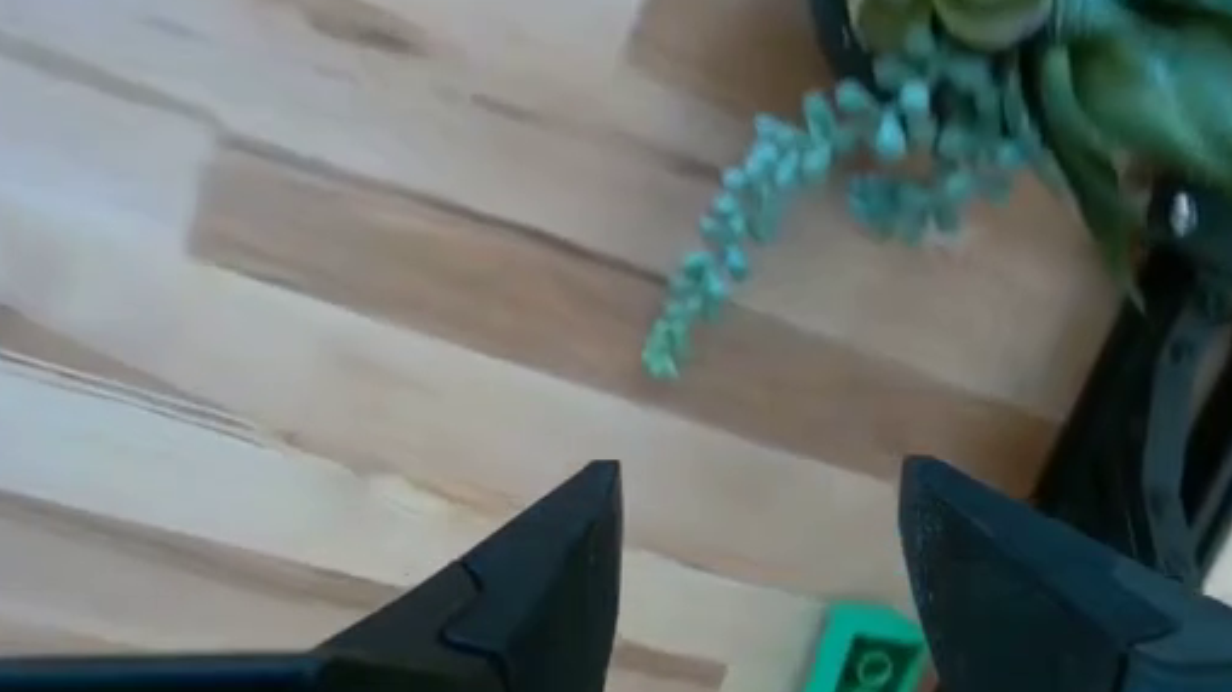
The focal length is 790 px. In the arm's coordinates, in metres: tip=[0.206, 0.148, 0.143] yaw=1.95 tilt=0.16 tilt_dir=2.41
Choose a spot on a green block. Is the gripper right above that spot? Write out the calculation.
Green block: at (870, 654)
Spot straight below the gripper: (657, 275)
Gap right in the picture ≈ 0.074 m
Gap up in the picture ≈ -0.137 m
Picture right, in the arm's axes = (cos(yaw), sin(yaw)) = (cos(1.95), sin(1.95)) = (-0.370, 0.929)
Picture up, in the arm's axes = (-sin(yaw), cos(yaw)) = (-0.929, -0.370)
Move = gap right × picture right + gap up × picture up = 0.074 × (-0.370, 0.929) + (-0.137) × (-0.929, -0.370) = (0.100, 0.119) m
New position = tip + move = (0.206, 0.148) + (0.100, 0.119) = (0.306, 0.267) m
Length of the move = √(0.100² + 0.119²) = 0.155 m
Lined up (within 0.02 m)? 0.155 ≥ 0.02, so no
